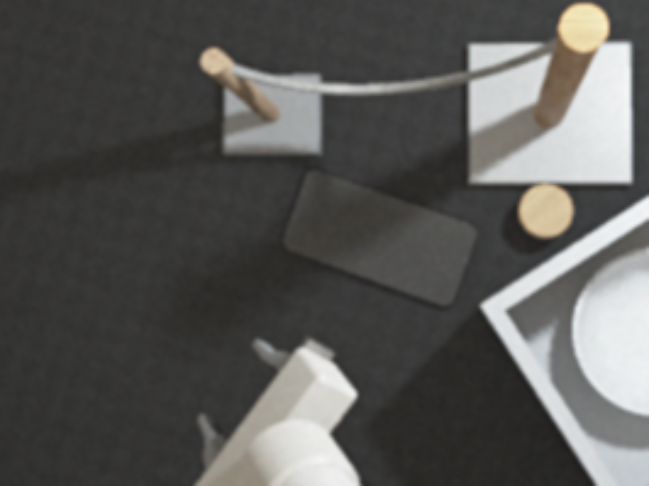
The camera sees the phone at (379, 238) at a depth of 112.8 centimetres.
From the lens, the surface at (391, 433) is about 112.9 centimetres away.
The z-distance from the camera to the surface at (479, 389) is 112.3 centimetres.
